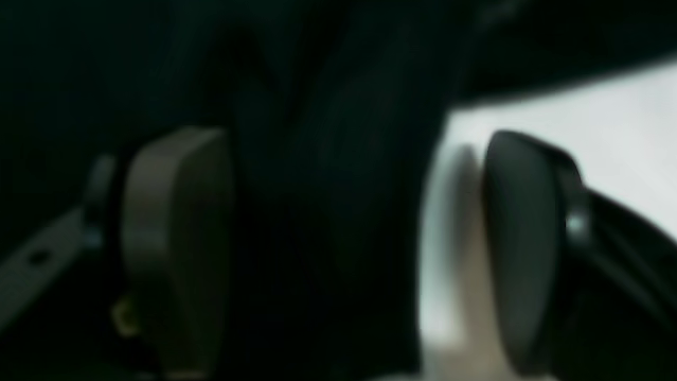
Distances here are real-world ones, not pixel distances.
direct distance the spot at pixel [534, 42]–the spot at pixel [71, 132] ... 4 inches.
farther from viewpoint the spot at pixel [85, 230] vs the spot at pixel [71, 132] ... The spot at pixel [71, 132].
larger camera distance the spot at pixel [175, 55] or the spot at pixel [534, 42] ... The spot at pixel [175, 55].
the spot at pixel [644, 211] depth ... 5 inches.
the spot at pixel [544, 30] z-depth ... 4 inches.
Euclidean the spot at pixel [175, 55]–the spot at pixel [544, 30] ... 3 inches.
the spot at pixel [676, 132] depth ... 5 inches.
